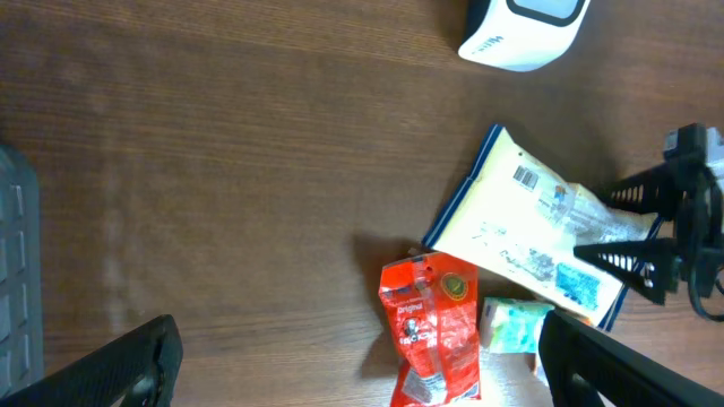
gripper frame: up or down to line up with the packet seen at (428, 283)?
down
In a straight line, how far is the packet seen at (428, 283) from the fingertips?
26.0 centimeters
